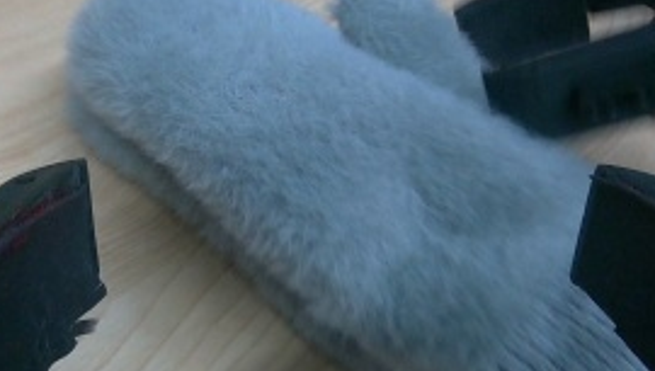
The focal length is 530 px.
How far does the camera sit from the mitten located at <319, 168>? ~13.0 cm
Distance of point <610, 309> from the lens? ~9.3 cm
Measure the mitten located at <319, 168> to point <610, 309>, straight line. ~6.7 cm
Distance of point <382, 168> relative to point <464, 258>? ~2.9 cm
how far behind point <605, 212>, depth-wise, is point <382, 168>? ~3.8 cm
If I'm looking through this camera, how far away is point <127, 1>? ~14.8 cm
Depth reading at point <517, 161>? ~12.4 cm
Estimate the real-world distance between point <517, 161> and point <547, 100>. ~1.5 cm
